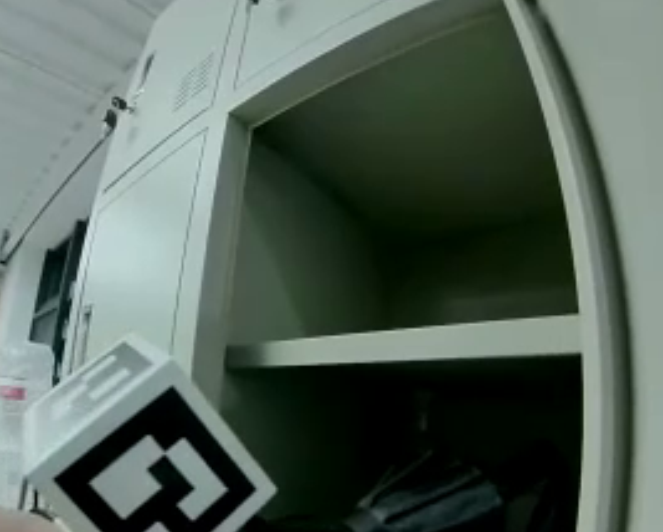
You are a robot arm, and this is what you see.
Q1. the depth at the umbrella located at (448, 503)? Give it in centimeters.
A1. 19.5

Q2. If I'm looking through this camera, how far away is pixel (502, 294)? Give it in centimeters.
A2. 54.6

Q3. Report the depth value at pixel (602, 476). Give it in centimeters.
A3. 10.6

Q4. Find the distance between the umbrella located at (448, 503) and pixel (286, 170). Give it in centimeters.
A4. 34.6

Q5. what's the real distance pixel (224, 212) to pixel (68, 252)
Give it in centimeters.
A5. 341.4

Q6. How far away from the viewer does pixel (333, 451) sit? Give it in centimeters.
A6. 37.2

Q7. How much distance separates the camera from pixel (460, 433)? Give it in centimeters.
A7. 48.0

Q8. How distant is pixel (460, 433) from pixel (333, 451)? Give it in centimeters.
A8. 21.3

